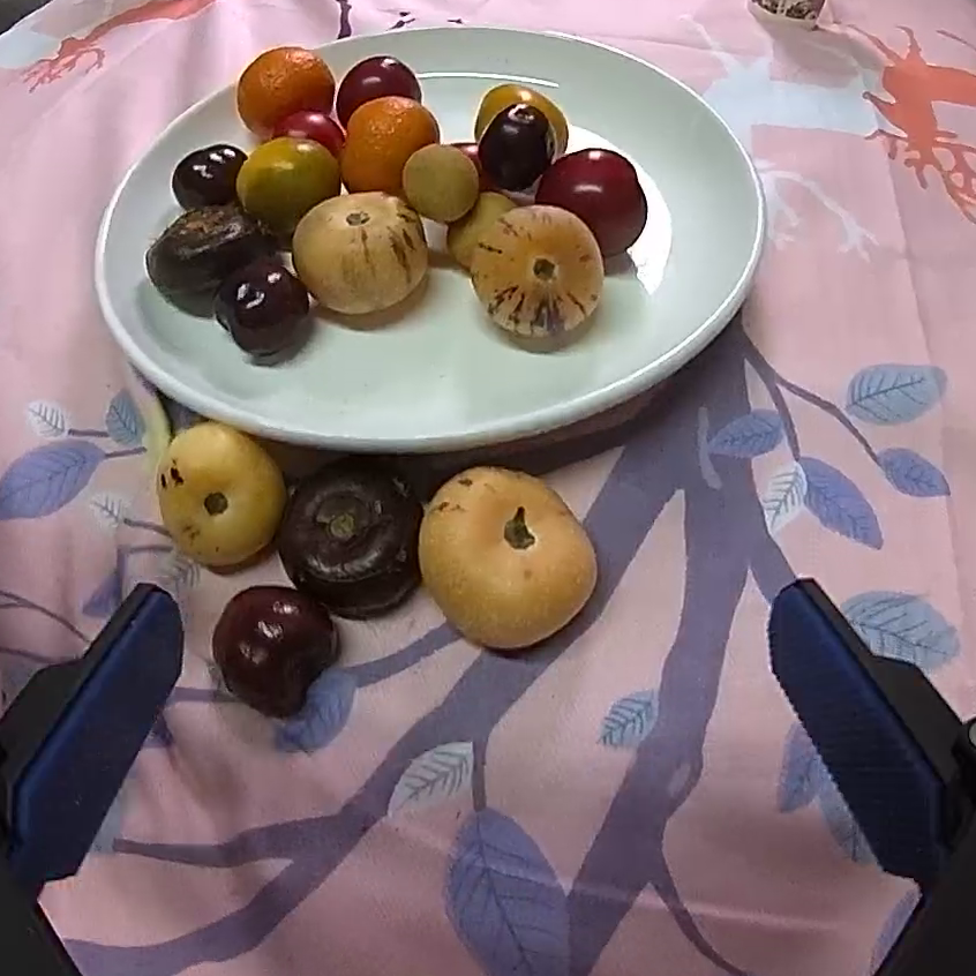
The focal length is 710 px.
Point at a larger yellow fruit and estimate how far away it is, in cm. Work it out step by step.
Location: (508, 558)
Opposite edges: (444, 483), (561, 630)
Span in the image = √((561 − 444)² + (630 − 483)²) = 188 px
Physical span ≈ 4.7 cm
Distance from the camera = focal length × physical span / span in the image = 710 × 4.7 / 188 = 17.8 cm
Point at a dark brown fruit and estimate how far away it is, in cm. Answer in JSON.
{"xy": [352, 538], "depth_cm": 18.0}
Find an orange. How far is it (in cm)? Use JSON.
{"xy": [285, 88], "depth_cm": 28.5}
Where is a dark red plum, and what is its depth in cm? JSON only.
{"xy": [273, 647], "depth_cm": 16.0}
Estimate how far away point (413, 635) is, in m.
0.183
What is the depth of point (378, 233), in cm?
22.4
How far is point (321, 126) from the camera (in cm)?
28.1
